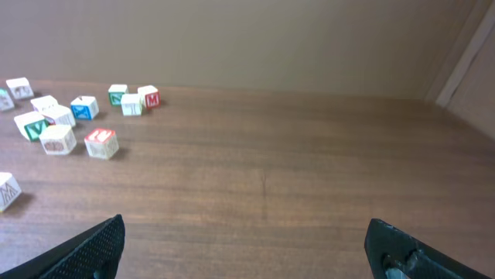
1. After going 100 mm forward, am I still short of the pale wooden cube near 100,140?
Yes.
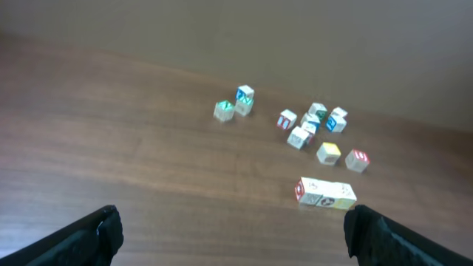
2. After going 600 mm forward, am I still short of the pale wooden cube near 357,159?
No.
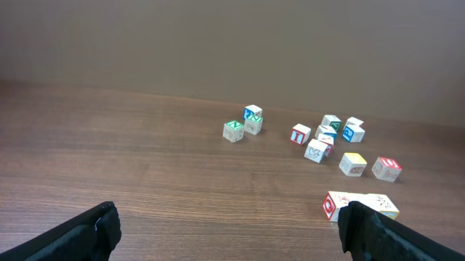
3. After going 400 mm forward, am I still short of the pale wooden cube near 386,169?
No.
